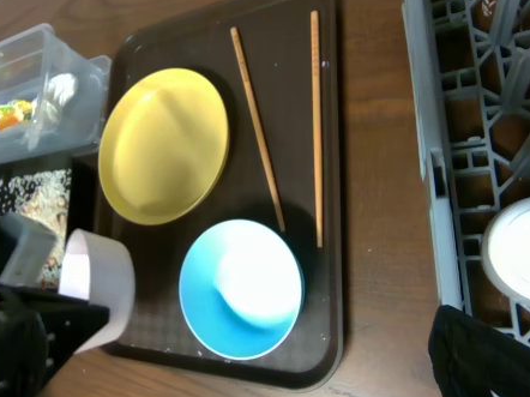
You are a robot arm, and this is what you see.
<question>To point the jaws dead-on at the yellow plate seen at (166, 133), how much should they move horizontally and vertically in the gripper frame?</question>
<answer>The alignment correction needed for the yellow plate seen at (166, 133) in the gripper's frame is 7.9 cm left and 4.9 cm down.</answer>
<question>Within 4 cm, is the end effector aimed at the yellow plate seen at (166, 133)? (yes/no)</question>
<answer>No.</answer>
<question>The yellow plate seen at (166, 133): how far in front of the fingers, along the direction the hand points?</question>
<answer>About 38.0 cm along the axis.</answer>
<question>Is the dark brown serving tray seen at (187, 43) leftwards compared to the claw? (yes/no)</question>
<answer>Yes.</answer>
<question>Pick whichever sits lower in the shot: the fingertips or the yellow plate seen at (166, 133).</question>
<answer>In the shot, the fingertips appear lower than the yellow plate seen at (166, 133).</answer>
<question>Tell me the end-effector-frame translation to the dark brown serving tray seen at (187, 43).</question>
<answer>Shift 5.5 cm left, 4.8 cm up and 43.4 cm forward.</answer>
